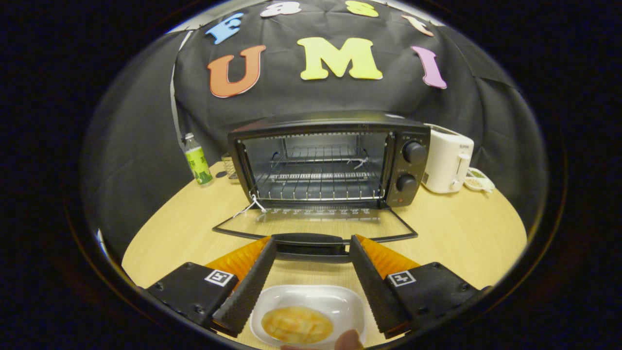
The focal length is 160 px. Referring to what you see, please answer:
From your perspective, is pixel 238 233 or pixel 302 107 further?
pixel 302 107

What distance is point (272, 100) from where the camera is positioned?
0.53 m

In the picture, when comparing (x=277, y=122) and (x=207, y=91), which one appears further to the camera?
(x=207, y=91)

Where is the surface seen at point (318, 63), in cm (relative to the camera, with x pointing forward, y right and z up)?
(46.0, 1.2, 52.1)

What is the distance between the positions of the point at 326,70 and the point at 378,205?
585 mm

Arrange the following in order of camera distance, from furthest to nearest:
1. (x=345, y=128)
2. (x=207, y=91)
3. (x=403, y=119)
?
1. (x=207, y=91)
2. (x=403, y=119)
3. (x=345, y=128)

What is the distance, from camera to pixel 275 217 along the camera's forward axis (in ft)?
0.94

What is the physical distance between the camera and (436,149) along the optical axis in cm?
26.2

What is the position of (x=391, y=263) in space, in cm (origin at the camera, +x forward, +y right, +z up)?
(8.3, 5.3, -6.9)

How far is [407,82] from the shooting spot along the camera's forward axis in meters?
0.45

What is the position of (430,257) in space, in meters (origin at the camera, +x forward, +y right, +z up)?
(0.158, 0.179, -0.144)

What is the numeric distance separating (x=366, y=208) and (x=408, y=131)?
18.2 centimetres

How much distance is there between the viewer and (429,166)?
295 millimetres

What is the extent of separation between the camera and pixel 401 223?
0.794 ft

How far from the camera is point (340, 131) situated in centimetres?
20.3

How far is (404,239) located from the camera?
0.21m

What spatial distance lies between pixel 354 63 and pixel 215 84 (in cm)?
62.2

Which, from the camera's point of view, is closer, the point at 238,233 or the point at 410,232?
the point at 410,232

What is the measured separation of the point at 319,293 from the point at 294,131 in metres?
0.25

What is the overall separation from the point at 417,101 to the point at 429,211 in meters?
0.55

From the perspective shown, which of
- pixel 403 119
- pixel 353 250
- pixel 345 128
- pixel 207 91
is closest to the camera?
pixel 353 250

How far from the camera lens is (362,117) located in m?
0.23

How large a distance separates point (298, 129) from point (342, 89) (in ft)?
1.47
